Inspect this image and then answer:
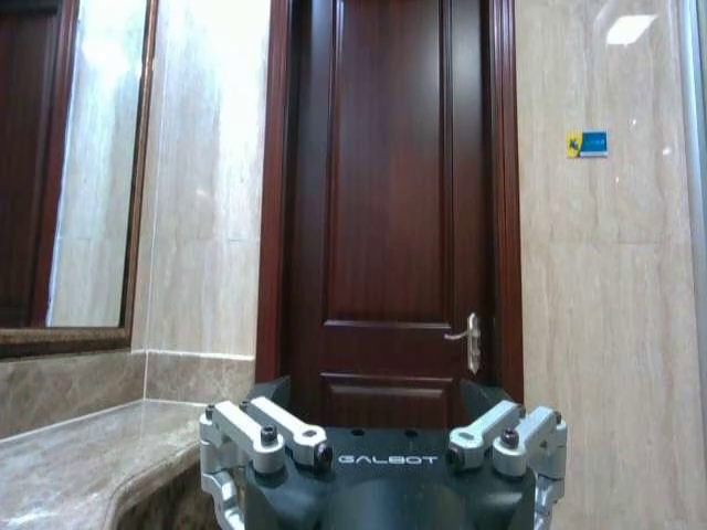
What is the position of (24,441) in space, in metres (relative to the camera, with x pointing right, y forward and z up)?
(-0.675, 0.724, -0.265)

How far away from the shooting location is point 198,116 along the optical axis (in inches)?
49.55

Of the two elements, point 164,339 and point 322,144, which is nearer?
point 164,339

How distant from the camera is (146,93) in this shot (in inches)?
44.95

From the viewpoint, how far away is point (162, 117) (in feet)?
4.155

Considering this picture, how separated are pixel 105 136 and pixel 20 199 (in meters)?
0.293

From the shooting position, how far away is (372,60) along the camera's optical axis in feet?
4.362

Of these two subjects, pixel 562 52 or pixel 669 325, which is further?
pixel 562 52

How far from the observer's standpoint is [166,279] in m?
1.192

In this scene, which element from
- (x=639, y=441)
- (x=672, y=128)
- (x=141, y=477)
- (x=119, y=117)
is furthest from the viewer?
(x=119, y=117)

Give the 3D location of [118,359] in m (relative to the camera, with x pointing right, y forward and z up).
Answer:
(-0.695, 1.034, -0.202)

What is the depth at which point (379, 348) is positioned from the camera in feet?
3.966

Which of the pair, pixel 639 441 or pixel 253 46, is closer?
pixel 639 441

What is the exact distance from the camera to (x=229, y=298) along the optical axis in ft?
3.839

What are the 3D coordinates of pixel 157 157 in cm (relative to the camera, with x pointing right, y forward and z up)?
(-70.1, 124.8, 28.6)

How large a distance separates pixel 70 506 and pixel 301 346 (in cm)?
75.0

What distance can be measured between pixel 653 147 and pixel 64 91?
199.5 cm

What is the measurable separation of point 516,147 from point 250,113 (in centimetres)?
89.1

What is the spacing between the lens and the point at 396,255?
4.077ft

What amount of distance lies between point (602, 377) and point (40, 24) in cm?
221.1

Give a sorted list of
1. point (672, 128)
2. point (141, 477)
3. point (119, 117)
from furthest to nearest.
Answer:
point (119, 117) → point (672, 128) → point (141, 477)

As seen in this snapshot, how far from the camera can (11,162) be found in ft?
3.786

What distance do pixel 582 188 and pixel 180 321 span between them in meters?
1.326
